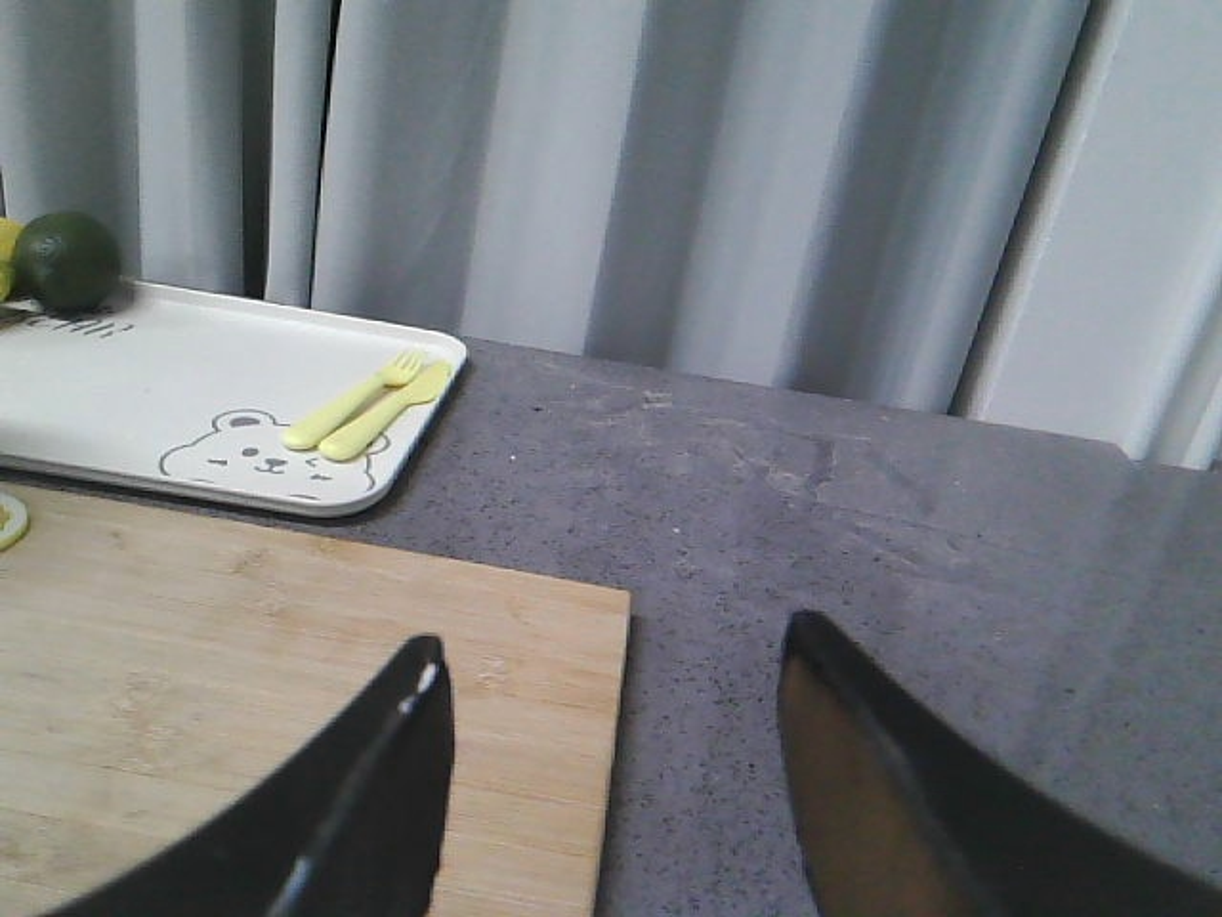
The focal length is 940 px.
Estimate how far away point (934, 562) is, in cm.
54.5
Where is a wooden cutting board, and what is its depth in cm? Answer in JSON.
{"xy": [180, 648], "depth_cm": 37.1}
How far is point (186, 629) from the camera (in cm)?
38.2
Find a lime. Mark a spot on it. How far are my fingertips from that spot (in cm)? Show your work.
Where the fingertips would meet: pixel (629, 694), depth ~ 11.7 cm
Lime: pixel (65, 256), depth ~ 64.1 cm
Ahead = object depth - fingertip depth = 64.1 - 11.7 = 52.4 cm
Right of the fingertips ~ -36.7 cm
Down from the fingertips ~ -15.3 cm
Total distance = sqrt(ahead**2 + right**2 + down**2) = sqrt(52.4**2 + (-36.7)**2 + (-15.3)**2) = 65.8 cm
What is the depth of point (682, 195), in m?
0.731
